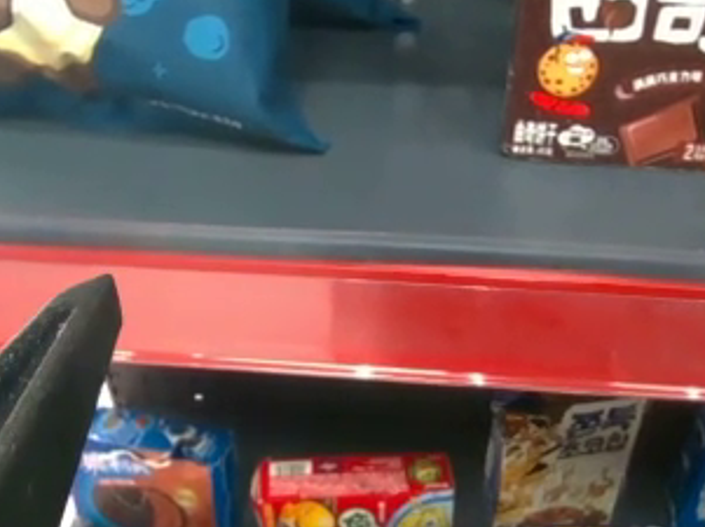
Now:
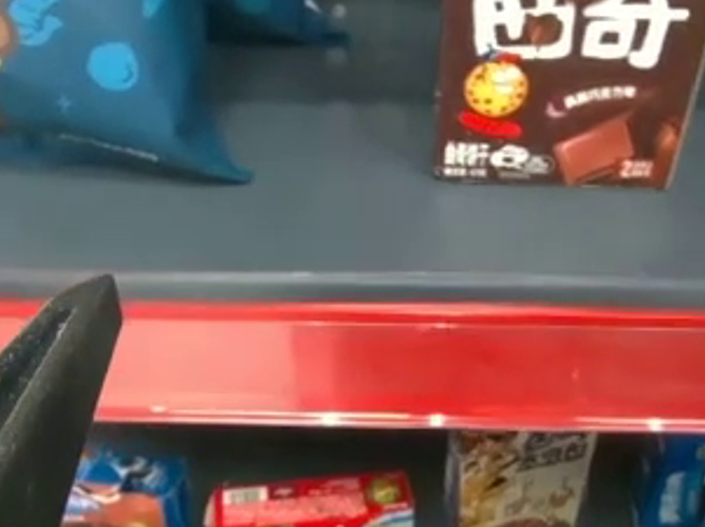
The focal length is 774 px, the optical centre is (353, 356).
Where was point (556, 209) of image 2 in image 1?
[618, 188]
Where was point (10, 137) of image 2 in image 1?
[102, 102]
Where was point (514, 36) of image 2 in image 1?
[588, 19]
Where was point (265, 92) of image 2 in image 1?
[338, 71]
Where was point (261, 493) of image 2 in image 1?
[306, 466]
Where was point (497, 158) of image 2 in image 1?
[565, 137]
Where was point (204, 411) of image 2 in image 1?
[278, 362]
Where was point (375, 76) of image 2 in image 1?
[444, 59]
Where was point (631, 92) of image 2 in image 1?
[698, 77]
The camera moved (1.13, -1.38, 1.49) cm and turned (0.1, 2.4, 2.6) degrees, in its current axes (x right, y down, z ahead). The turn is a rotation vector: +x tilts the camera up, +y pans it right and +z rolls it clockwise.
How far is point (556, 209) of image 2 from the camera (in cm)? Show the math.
In image 1: (618, 188)
Lens distortion: small
Without the rotation = (618, 188) rotated by (-0.1, -2.4, -2.6) degrees = (574, 181)
Disparity in y = 181 − 209 = -28 px
Pixels from centre = 181 − 356 = -175 px
Depth = (focal length × move down − pixels from centre × move ahead) ÷ disparity = (774 × (-1.38) − (-175) × 1.49) ÷ (-28) = (-1068.12 − (-260.75)) ÷ (-28) = -807.37 ÷ (-28) = 28.8 cm
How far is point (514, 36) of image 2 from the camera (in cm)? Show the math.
In image 1: (588, 19)
Lens distortion: small
Without the rotation = (588, 19) rotated by (-0.1, -2.4, -2.6) degrees = (538, 15)
Disparity in x = 538 − 514 = 24 px
Pixels from centre = 538 − 353 = 185 px
Depth = (focal length × move right − pixels from centre × move ahead) ÷ disparity = (774 × 1.13 − 185 × 1.49) ÷ 24 = (874.62 − 275.65) ÷ 24 = 598.97 ÷ 24 = 25.0 cm
